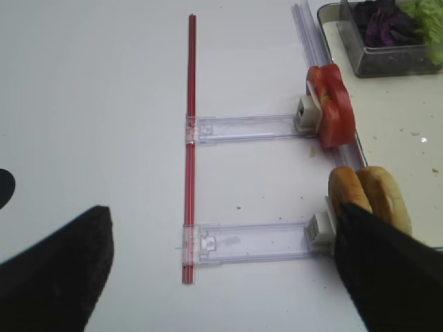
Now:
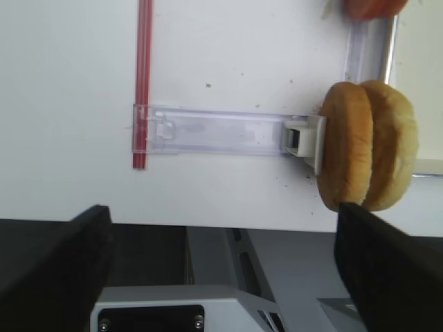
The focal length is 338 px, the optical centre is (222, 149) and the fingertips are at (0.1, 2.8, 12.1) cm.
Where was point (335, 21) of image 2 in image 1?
[320, 157]
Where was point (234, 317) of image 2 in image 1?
out of view
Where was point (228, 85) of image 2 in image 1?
[254, 205]
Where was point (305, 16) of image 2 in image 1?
[299, 157]
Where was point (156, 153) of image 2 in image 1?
[202, 265]
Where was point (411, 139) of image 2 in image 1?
[391, 181]
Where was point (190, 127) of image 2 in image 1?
[228, 241]
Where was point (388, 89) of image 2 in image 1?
[365, 168]
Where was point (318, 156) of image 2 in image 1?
[334, 231]
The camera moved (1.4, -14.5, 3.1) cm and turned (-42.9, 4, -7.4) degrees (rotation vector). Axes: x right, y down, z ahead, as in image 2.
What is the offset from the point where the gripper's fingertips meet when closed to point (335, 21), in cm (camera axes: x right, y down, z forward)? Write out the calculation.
Match in image 1: (320, 157)
Lens distortion: small
With the camera's turn undone = (320, 157) rotated by (42.9, -4, 7.4) degrees = (338, -128)
Shift in y = -128 − 21 = -149 px
Pixels from centre = -128 − 149 = -277 px
Depth = (focal length × move down − pixels from centre × move ahead) / shift = (338 × (-14.5) − (-277) × 3.1) / (-149) = (-4901 − (-858.7)) / (-149) = -4042.3 / (-149) = 27.1 cm
Right of the camera = (x − centre x) × depth / focal length = (335 − 222) × 27.1 / 338 = 9.1 cm
Down from the camera = (y − centre y) × depth / focal length = (21 − 149) × 27.1 / 338 = -10.3 cm
Offset = (right, down, depth) − fingertips = (9.1, -10.3, 27.1) − (0.1, 2.8, 12.1) = (9.0, -13.1, 15.0) cm
If I closed now, would that point be between the fingertips? no
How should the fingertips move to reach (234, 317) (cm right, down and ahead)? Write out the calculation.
Match in image 1: out of view, so can't triangulate
Estimated depth ≈ 28.0 cm
Right of the camera ≈ 1.0 cm
Down from the camera ≈ 13.7 cm
Offset = (right, down, depth) − fingertips = (1.0, 13.7, 28.0) − (0.1, 2.8, 12.1) = (0.9, 10.9, 15.9) cm
If I closed now, would that point be between the fingertips? no
